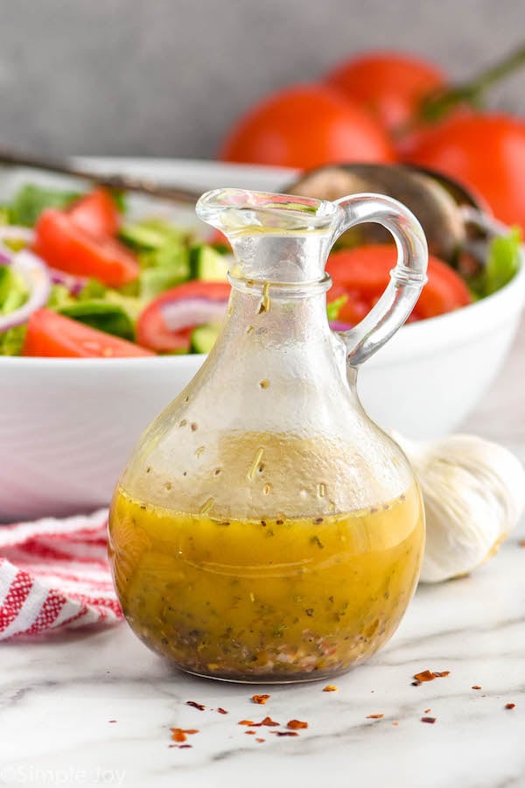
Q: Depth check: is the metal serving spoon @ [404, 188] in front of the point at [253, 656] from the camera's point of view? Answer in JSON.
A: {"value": false}
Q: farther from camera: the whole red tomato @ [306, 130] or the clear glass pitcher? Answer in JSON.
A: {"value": "whole red tomato"}
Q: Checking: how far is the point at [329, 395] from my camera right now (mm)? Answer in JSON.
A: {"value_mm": 504}
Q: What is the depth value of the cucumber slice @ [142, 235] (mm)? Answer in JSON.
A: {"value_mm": 796}
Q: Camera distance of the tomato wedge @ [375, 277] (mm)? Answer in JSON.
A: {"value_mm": 655}
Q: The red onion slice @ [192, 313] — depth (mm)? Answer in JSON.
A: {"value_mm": 627}
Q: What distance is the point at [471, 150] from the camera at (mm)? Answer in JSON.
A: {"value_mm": 928}
